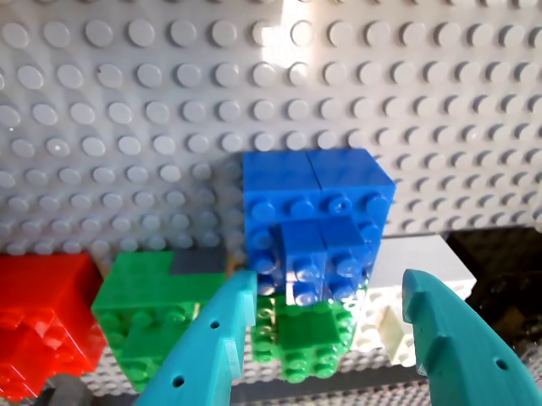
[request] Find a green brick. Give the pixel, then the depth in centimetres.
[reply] (309,339), 7.3cm
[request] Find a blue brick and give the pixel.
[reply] (318,212)
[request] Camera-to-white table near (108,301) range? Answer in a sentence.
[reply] I can't tell, because I don't see any white table.
